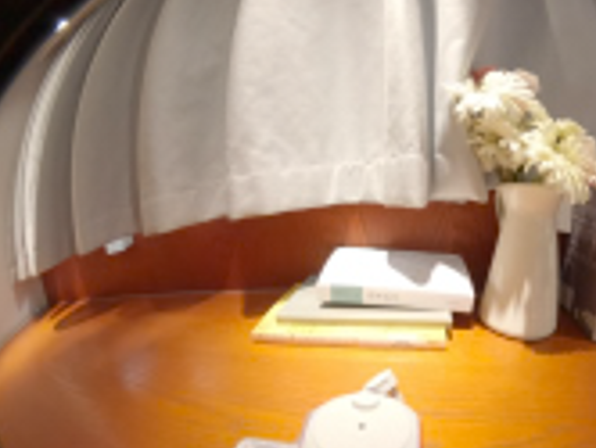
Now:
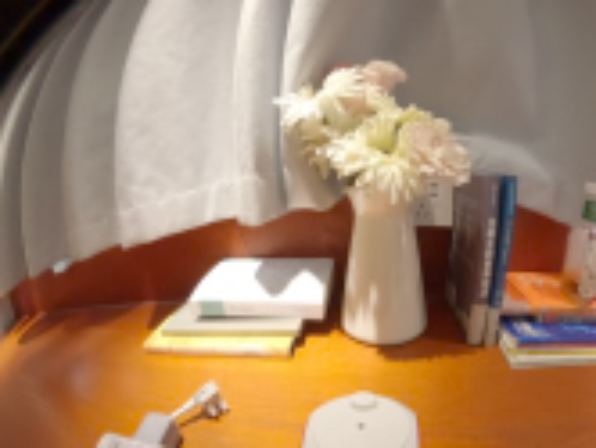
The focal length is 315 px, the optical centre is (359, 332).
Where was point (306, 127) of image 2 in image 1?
[489, 117]
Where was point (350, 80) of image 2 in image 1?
[516, 83]
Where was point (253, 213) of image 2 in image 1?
[416, 194]
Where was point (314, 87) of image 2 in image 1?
[475, 82]
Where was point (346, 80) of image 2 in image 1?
[513, 82]
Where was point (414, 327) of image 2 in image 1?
[552, 324]
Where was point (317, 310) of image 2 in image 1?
[467, 302]
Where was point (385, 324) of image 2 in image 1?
[533, 319]
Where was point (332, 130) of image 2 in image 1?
[511, 126]
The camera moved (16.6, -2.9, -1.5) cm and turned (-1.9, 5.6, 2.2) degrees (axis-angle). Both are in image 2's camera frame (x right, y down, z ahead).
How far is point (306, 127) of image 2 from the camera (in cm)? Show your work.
Same point in image 1: (489, 117)
Lens distortion: too large to triangulate
Estimated depth ~ 28.6 cm
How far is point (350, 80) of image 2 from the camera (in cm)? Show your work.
Same point in image 1: (516, 83)
Lens distortion: too large to triangulate
Estimated depth ~ 27.6 cm
